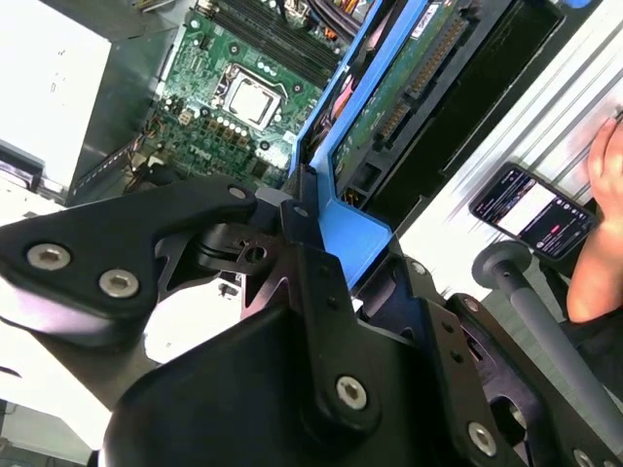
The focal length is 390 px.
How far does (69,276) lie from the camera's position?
0.063 metres

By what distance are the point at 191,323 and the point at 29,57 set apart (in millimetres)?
442

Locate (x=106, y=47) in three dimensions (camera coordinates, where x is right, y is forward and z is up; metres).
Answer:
(-0.141, 0.262, 0.127)

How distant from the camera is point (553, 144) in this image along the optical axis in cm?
45.6

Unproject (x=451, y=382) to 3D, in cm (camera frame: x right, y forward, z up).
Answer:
(2.9, 7.8, -3.1)

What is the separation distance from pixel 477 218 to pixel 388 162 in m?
0.412

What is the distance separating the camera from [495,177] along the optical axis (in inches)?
18.45

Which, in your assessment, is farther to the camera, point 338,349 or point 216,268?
point 216,268

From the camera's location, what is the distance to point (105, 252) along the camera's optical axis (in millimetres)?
71

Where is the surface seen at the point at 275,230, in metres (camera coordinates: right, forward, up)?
(-0.010, 0.112, 0.000)

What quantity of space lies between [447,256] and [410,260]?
44.3cm

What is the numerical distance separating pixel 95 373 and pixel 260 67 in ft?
1.270

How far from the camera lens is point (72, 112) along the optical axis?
0.941 feet

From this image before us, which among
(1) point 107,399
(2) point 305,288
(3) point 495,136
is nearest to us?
(1) point 107,399

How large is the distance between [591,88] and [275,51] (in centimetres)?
34.9

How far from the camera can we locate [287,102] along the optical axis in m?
0.417

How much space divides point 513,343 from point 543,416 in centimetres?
2.5

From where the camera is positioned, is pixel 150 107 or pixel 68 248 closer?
pixel 68 248

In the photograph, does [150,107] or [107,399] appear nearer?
[107,399]

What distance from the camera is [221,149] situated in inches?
17.42

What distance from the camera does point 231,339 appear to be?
72mm

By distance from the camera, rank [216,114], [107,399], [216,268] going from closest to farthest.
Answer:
[107,399] → [216,268] → [216,114]

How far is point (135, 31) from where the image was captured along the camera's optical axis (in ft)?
1.004
